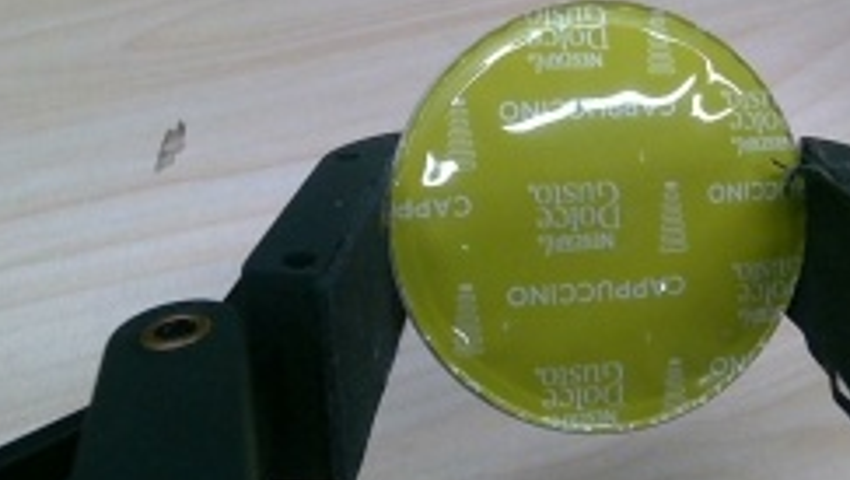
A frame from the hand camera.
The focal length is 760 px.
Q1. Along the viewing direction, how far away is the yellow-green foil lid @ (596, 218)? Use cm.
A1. It's about 8.2 cm away.

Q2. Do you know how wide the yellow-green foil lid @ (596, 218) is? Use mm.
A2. Maybe 47 mm.

